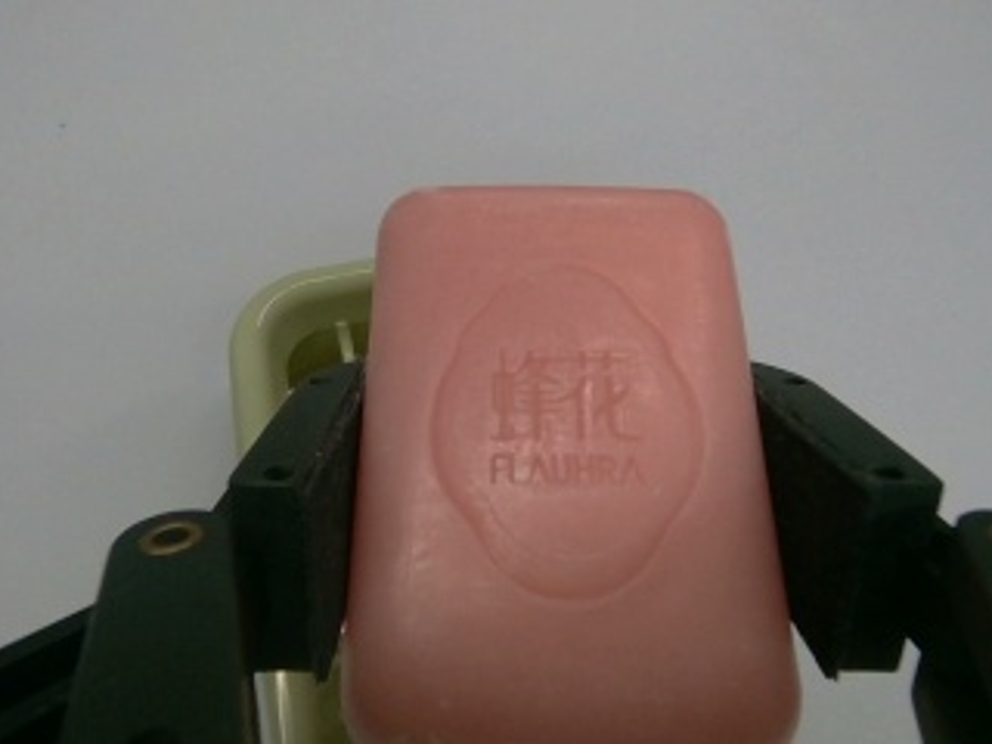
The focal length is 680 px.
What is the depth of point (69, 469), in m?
0.17
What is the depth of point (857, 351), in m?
0.19
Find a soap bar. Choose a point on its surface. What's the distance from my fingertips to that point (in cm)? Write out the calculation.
Where the fingertips would meet: pixel (535, 417), depth ≈ 11.4 cm
Soap bar: pixel (571, 612), depth ≈ 7.3 cm
Forward = object depth - fingertip depth = 7.3 - 11.4 = -4.1 cm
Right of the fingertips ≈ 0.1 cm
Down from the fingertips ≈ 1.9 cm
Straight-line distance = √(forward² + right² + down²) = √((-4.1)² + 0.1² + 1.9²) = 4.5 cm
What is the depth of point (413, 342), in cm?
8.6
